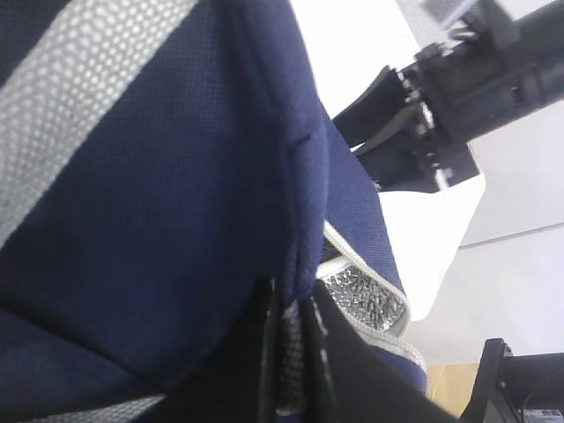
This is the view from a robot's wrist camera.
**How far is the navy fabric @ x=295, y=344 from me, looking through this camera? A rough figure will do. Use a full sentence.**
Measured from the camera, the navy fabric @ x=295, y=344 is 9 centimeters away.

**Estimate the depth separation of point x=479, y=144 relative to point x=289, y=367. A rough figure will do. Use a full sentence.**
The front-to-back separation from point x=289, y=367 back to point x=479, y=144 is 74 centimeters.

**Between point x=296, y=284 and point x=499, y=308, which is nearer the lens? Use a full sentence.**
In this photo, of point x=499, y=308 and point x=296, y=284, the one closer to the camera is point x=296, y=284.

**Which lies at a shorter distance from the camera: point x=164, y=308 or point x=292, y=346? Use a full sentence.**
Between point x=292, y=346 and point x=164, y=308, the nearer to the camera turns out to be point x=292, y=346.

